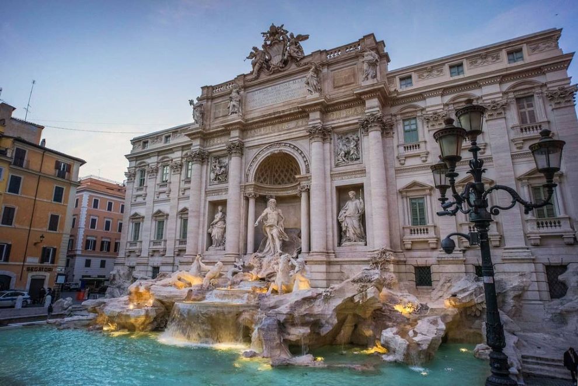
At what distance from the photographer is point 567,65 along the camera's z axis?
14.4m

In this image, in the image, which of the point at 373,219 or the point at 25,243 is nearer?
the point at 373,219

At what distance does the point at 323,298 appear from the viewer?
11305 millimetres

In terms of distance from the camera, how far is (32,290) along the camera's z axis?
2366cm

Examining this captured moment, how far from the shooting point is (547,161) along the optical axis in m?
5.45

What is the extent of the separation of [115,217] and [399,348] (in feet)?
118

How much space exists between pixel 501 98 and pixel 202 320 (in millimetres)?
16034

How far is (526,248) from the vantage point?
13.5 meters

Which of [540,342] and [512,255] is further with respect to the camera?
[512,255]

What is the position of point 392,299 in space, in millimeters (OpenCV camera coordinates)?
(3941, 4075, 12766)

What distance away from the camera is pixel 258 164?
1995cm

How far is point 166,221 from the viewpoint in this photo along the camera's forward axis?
76.2 ft

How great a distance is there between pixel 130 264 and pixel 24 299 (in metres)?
6.02

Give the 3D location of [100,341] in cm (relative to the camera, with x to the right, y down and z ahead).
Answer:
(-669, 526, 1187)

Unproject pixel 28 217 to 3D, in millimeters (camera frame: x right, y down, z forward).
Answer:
(-18561, 1767, 23766)

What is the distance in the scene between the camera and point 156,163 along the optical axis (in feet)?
81.6

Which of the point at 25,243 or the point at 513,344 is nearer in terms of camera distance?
the point at 513,344

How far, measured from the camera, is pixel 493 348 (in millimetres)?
5145

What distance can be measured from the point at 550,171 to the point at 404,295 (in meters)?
8.80

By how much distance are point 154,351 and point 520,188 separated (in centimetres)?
1555

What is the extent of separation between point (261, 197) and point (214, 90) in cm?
856

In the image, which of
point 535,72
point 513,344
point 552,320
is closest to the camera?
point 513,344

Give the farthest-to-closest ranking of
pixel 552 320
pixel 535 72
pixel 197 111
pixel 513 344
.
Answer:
pixel 197 111
pixel 535 72
pixel 552 320
pixel 513 344
